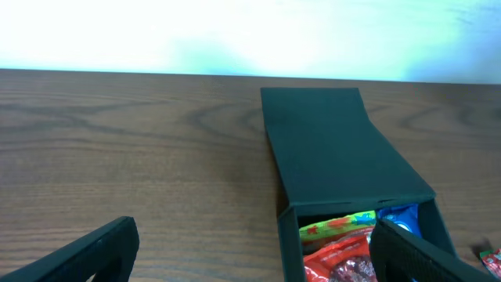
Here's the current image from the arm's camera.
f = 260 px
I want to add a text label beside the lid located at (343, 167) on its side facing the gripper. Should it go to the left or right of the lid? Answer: Left.
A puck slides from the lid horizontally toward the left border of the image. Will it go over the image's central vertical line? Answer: Yes.
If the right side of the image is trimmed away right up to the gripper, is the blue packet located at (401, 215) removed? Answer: Yes.
